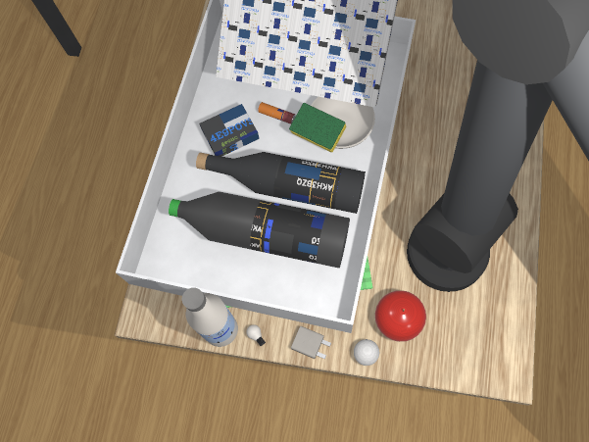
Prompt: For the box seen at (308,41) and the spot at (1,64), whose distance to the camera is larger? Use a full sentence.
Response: In this photo, of the box seen at (308,41) and the spot at (1,64), the more distant one is the spot at (1,64).

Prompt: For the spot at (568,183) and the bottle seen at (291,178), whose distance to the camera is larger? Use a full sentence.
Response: In this photo, of the spot at (568,183) and the bottle seen at (291,178), the more distant one is the spot at (568,183).

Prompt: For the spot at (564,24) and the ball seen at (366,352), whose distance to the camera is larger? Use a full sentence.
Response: In this photo, of the spot at (564,24) and the ball seen at (366,352), the more distant one is the ball seen at (366,352).

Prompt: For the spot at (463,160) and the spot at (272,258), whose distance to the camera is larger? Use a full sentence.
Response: In this photo, of the spot at (463,160) and the spot at (272,258), the more distant one is the spot at (272,258).

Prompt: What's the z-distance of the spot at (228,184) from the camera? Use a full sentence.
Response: From the lens, the spot at (228,184) is about 1146 millimeters away.

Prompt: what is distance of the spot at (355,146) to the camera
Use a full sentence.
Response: Relative to the camera, the spot at (355,146) sits at a depth of 1160 millimeters.

